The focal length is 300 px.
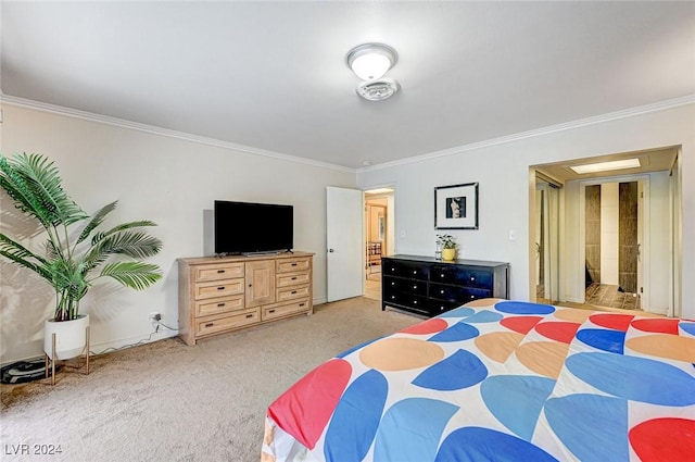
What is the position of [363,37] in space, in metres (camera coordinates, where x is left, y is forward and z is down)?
(-0.09, 1.81, -1.15)

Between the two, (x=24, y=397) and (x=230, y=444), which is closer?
(x=230, y=444)

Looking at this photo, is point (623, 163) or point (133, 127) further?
point (623, 163)

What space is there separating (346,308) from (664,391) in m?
3.89

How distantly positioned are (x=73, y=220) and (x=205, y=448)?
2.24 metres

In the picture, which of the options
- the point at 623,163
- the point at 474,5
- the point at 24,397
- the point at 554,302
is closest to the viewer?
the point at 474,5

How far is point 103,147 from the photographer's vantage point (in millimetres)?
3070

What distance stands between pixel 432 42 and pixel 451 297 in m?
2.87

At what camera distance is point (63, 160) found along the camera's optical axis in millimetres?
2863

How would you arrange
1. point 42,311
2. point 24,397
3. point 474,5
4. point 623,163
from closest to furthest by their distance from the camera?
point 474,5 → point 24,397 → point 42,311 → point 623,163

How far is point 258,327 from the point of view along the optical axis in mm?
3785

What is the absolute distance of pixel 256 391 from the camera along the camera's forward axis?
7.61ft

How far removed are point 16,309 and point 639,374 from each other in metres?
4.28

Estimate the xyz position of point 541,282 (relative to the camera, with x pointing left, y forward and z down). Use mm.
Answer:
(-3275, 5125, 862)

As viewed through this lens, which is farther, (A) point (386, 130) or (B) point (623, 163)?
(B) point (623, 163)

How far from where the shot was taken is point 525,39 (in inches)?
72.3

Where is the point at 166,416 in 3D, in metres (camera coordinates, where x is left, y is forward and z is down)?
(1.20, 2.01, 1.23)

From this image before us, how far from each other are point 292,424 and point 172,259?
3006 mm

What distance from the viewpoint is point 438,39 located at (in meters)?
1.83

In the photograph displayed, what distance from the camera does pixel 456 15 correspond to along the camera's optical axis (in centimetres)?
163

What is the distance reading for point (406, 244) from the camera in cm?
489

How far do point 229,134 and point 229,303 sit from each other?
199 centimetres

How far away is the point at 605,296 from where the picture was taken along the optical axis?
556 cm
